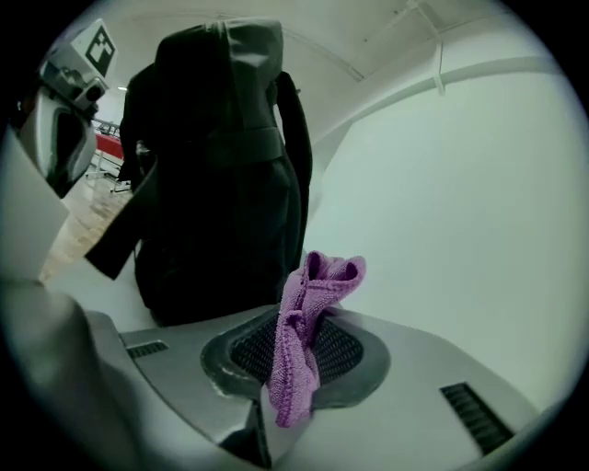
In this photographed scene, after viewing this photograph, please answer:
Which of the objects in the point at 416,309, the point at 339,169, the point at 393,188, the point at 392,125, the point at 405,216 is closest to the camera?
the point at 416,309

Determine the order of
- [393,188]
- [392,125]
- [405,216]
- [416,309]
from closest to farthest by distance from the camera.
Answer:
[416,309] → [405,216] → [393,188] → [392,125]

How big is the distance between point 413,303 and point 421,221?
276mm

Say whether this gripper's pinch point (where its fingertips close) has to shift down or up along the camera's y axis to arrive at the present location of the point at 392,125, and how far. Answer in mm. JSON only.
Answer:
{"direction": "up", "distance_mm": 779}

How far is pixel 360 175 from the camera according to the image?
2.583 feet

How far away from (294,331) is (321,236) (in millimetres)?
845

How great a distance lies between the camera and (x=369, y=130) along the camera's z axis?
87.4 cm

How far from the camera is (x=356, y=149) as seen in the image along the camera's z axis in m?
0.941

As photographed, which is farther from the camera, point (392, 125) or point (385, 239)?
point (392, 125)

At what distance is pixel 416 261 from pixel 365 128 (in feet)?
3.841

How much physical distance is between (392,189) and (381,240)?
25.2 centimetres

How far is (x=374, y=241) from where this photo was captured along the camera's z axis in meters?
0.549

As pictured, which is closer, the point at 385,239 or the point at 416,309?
the point at 416,309

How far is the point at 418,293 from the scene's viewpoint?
1.062ft

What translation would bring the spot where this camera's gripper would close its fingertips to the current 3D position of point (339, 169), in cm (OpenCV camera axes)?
(35.0, -61.3, 95.1)

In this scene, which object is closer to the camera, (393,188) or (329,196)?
(393,188)

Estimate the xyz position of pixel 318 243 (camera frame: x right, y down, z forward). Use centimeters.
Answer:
(14.1, 3.9, 91.5)

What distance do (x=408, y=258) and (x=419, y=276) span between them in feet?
0.245

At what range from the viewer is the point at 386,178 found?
1.938 feet

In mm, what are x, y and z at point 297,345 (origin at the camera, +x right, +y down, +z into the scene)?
(0, 75, 82)

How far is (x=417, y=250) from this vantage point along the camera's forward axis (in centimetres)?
37.5

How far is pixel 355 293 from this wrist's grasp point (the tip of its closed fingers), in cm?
52.2

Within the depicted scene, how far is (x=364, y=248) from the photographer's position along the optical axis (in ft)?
1.900

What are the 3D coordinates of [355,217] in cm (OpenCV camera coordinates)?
(30.7, -10.5, 70.0)

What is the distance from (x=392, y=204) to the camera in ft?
1.711

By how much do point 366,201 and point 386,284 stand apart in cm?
43.2
